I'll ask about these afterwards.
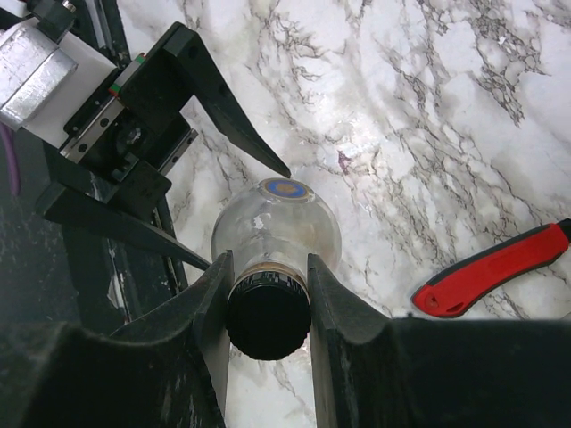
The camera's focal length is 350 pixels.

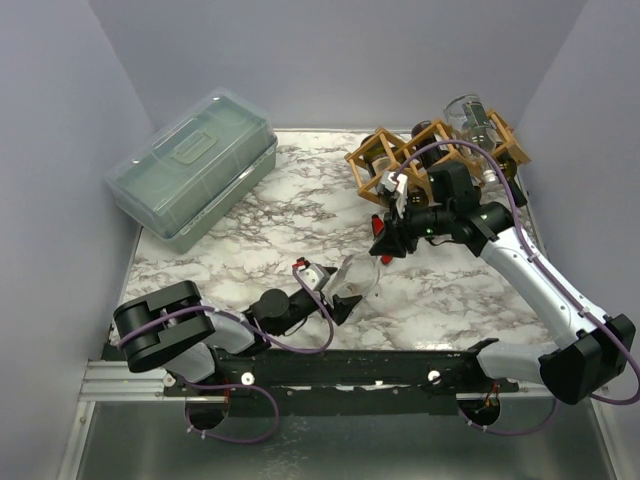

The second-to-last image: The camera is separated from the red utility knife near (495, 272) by 306 mm.
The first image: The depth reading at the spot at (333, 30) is 394 mm.
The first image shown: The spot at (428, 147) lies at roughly 352 mm from the camera.
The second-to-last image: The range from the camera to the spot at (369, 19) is 386 mm.
